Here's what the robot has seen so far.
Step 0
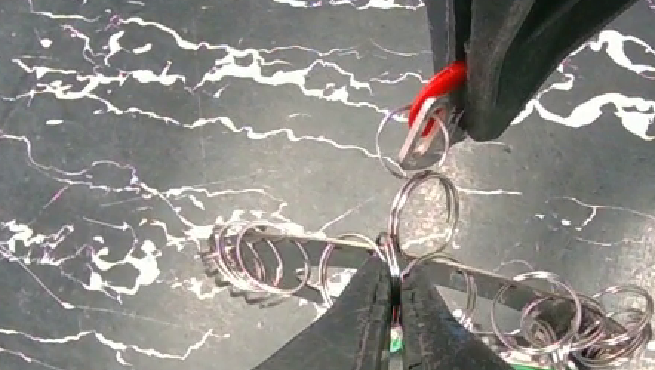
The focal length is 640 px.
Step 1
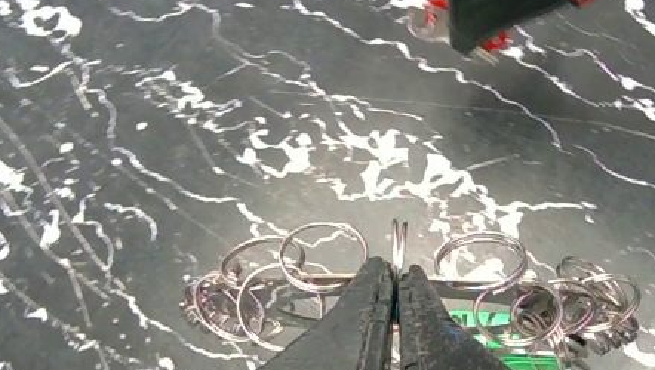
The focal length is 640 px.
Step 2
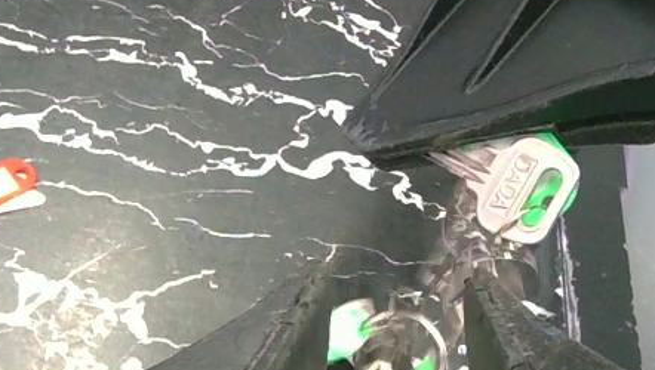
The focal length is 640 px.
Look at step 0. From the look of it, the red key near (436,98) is 6in from the camera.
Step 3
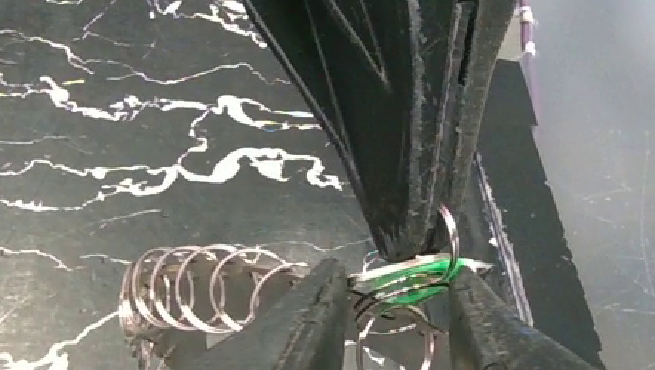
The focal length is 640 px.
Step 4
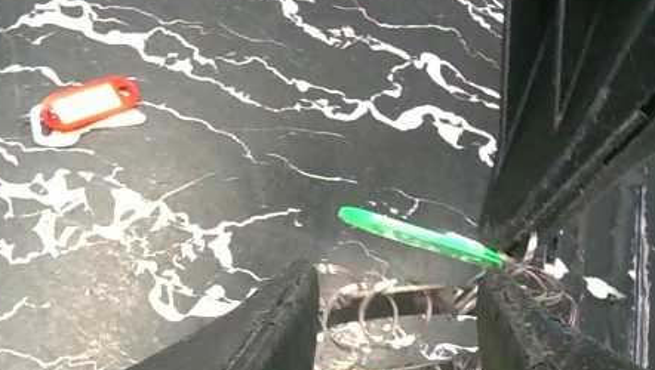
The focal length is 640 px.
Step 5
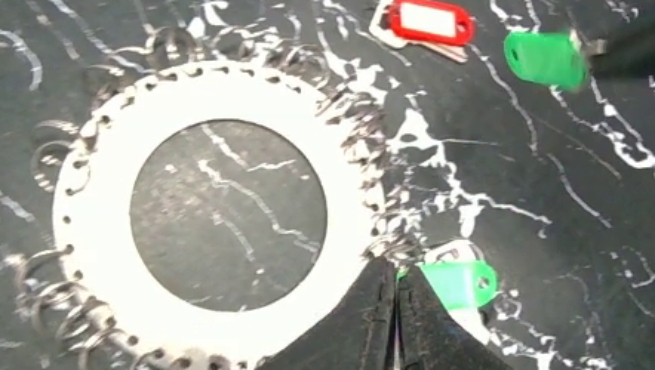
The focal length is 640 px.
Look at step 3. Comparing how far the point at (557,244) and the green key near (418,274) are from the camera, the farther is the point at (557,244).
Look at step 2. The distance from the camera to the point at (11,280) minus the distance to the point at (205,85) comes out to -3in.
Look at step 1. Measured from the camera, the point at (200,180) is 15in away.
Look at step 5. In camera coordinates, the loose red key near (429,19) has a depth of 13in.
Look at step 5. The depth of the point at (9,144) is 11in.
